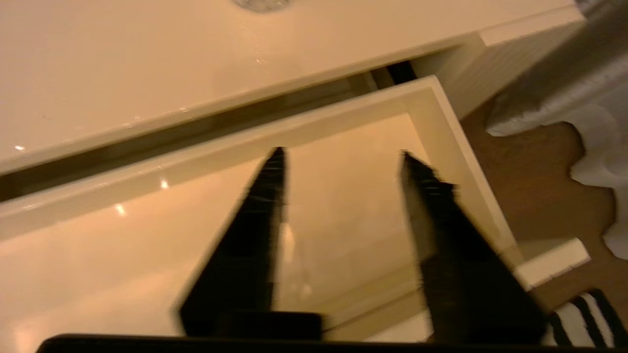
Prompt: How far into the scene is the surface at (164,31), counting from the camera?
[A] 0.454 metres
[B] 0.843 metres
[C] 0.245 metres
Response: [C] 0.245 metres

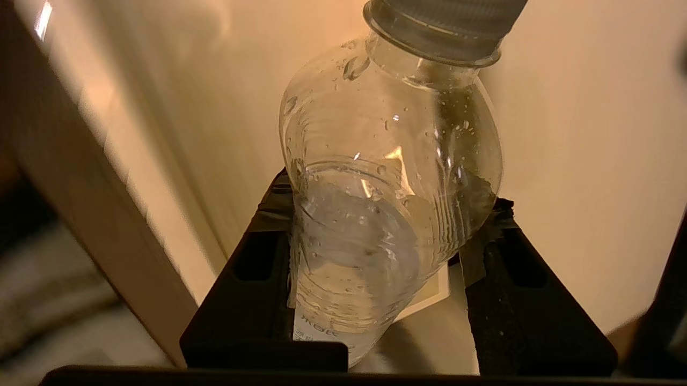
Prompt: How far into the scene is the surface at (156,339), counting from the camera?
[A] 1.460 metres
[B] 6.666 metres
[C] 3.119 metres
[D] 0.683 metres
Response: [D] 0.683 metres

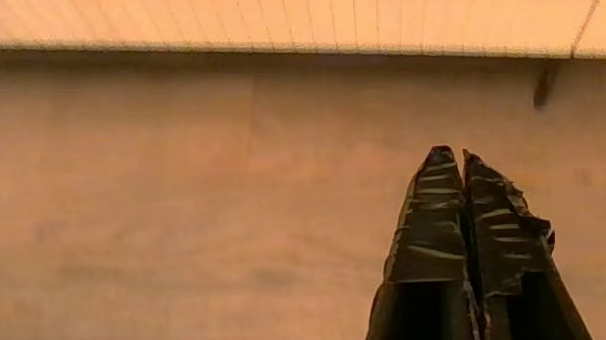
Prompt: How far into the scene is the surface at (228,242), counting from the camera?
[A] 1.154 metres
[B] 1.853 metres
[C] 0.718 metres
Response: [C] 0.718 metres

